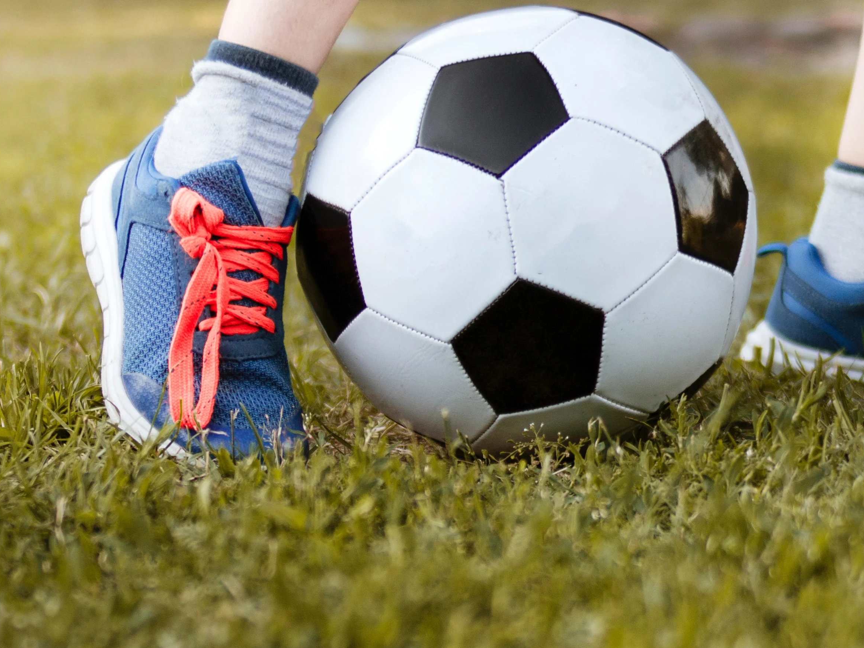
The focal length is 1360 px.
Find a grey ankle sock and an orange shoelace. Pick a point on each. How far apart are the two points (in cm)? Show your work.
Grey ankle sock: pixel (241, 122), depth ≈ 61.1 cm
Orange shoelace: pixel (217, 296), depth ≈ 59.9 cm
Gap in the image plane ≈ 7.9 cm
Depth gap = 61.1 - 59.9 = 1.2 cm
Total distance = √(gap in the image plane² + depth gap²) = √(7.9² + 1.2²) = 8.0 cm
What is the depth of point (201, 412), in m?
0.587
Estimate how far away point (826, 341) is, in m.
0.724
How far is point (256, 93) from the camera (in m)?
0.611
